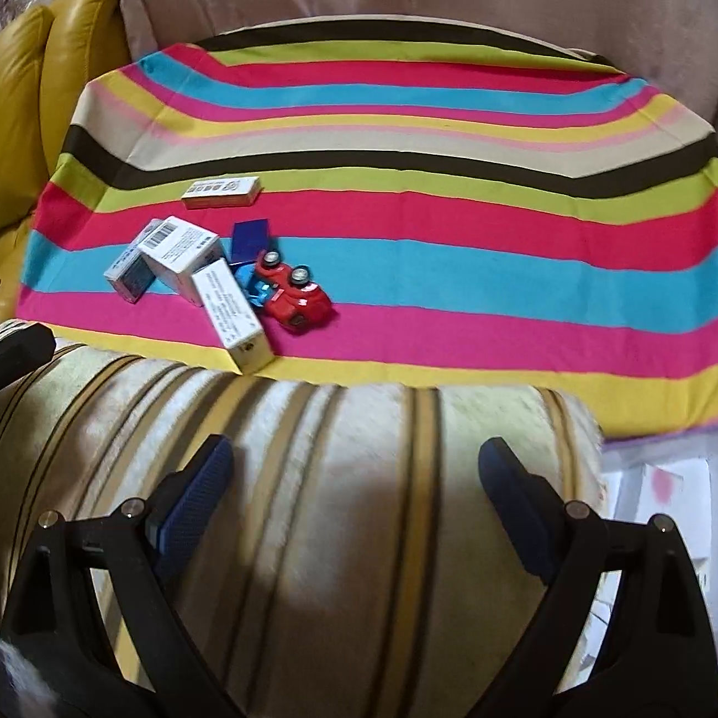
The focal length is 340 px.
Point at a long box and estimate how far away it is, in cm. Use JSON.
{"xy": [232, 309], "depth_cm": 18.5}
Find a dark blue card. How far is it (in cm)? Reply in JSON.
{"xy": [251, 240], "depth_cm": 22.8}
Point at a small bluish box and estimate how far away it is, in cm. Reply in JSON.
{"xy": [130, 270], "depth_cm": 22.2}
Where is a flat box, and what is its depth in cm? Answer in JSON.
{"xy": [221, 190], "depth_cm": 28.1}
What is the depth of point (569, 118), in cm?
35.2
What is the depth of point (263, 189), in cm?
30.4
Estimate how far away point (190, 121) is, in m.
0.404
